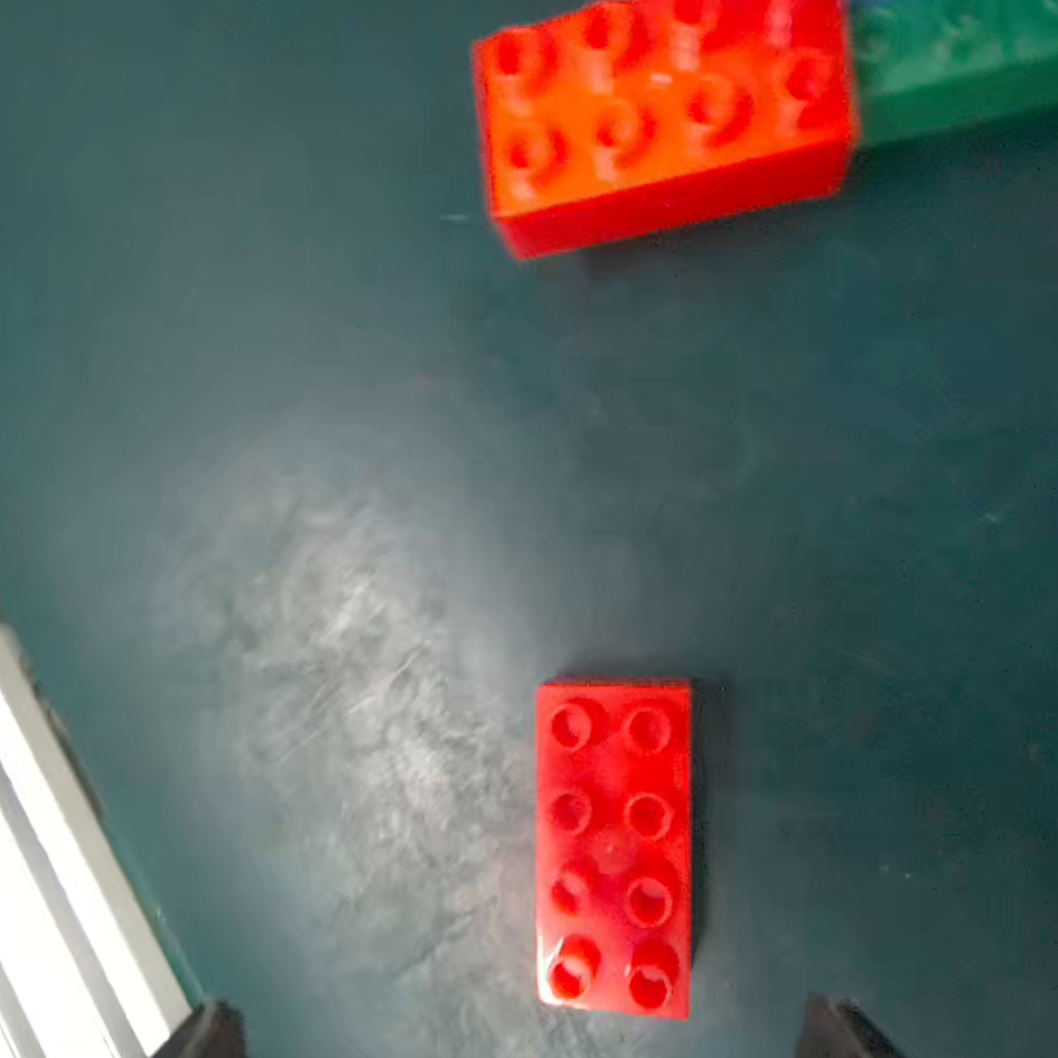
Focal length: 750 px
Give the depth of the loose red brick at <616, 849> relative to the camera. 0.159 metres
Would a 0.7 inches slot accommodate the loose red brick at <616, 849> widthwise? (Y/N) N
